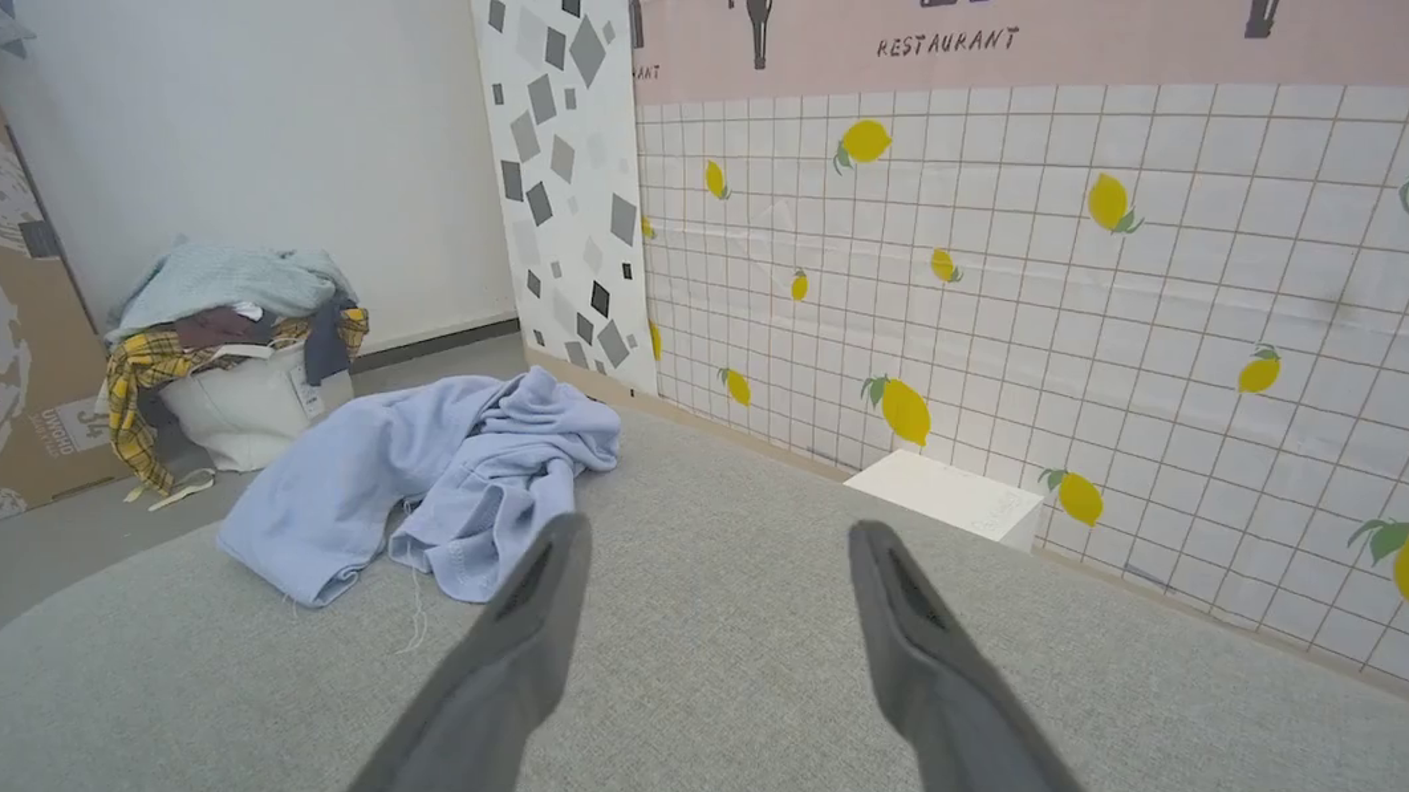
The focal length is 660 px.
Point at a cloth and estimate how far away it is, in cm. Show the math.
Location: (202, 276)
Endpoints: (128, 296), (336, 265)
Span in the image = sqrt((336 - 128)^2 + (296 - 265)^2) = 210 px
Actual span ≈ 39.6 cm
Distance = focal length * actual span / span in the image = 660 * 39.6 / 210 = 124.5 cm
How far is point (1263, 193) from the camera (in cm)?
59.9
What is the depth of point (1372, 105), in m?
0.526
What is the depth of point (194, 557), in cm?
43.0
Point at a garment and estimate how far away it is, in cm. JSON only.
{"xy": [214, 327], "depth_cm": 120.2}
